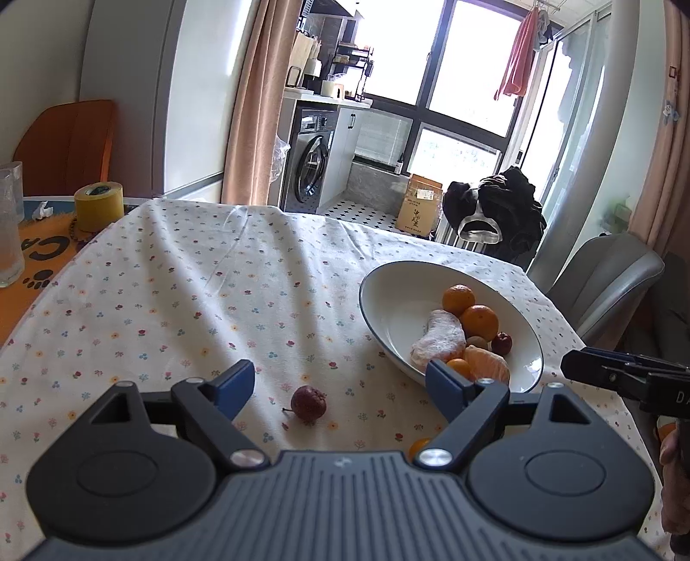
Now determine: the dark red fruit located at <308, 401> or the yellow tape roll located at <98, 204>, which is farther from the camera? The yellow tape roll is farther.
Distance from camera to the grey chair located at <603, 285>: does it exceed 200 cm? no
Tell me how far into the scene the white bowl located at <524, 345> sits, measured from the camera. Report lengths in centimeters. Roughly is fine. Roughly 31 cm.
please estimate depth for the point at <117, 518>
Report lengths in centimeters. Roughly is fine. The depth is 3 cm.
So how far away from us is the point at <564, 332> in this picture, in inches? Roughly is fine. Depth: 16 in.
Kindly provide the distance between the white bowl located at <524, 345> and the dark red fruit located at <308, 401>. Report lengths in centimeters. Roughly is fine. My estimate is 25 cm.
